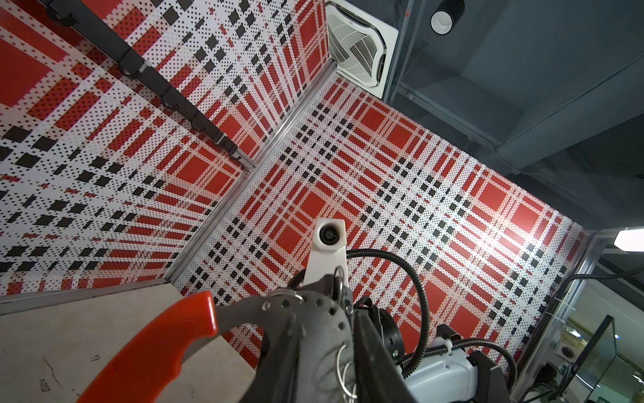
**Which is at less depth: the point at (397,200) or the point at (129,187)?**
point at (129,187)

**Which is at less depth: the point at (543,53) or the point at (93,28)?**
point at (93,28)

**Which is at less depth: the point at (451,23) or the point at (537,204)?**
point at (537,204)

